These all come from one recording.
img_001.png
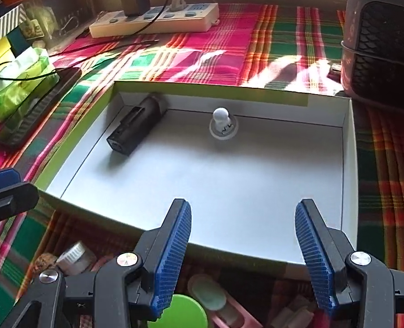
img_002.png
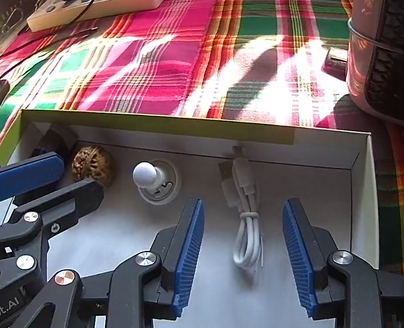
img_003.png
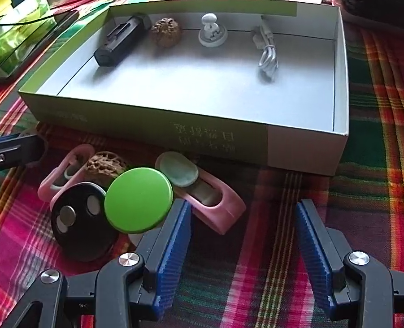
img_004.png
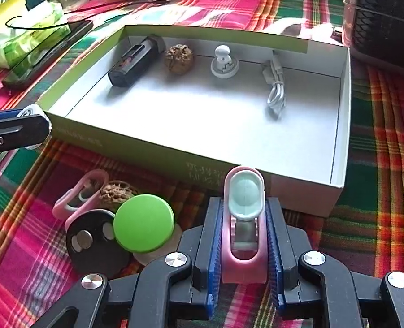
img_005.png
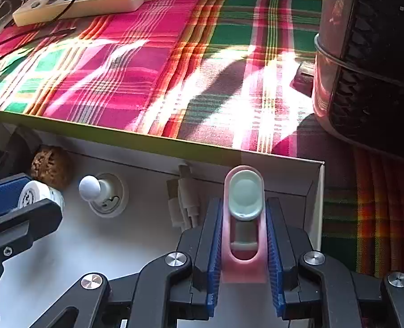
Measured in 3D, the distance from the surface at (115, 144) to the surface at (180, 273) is 4in.
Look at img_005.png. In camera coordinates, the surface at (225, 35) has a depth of 9in.
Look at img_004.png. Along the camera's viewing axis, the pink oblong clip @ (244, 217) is 4in out.
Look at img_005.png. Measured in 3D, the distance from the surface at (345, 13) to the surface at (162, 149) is 4in.
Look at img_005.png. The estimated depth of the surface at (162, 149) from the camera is 5in.
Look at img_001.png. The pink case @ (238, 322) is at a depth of 5in.
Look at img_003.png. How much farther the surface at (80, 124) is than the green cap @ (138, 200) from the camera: 3in.
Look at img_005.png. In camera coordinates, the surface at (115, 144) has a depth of 6in.
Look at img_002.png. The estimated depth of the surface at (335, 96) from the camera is 7in.
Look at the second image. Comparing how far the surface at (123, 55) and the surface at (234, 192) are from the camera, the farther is the surface at (123, 55).
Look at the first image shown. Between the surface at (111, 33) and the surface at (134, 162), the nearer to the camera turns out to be the surface at (134, 162).
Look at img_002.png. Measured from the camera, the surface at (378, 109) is 5in away.
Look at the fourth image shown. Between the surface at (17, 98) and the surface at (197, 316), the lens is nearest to the surface at (197, 316).
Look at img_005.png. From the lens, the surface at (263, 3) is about 10in away.
